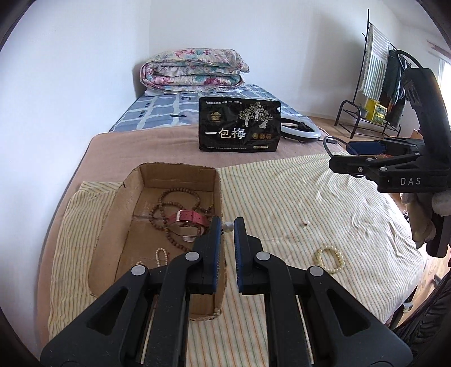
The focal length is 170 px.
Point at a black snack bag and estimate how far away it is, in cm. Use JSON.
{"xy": [240, 127], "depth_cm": 46.8}
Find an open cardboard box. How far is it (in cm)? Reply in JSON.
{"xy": [180, 172], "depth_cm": 33.1}
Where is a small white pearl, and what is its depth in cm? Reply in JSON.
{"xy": [228, 226], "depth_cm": 17.5}
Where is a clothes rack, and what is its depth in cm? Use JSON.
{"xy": [358, 111], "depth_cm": 140.9}
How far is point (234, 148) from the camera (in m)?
0.488
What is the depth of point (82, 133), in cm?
41.1
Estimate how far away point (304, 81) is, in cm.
158.6
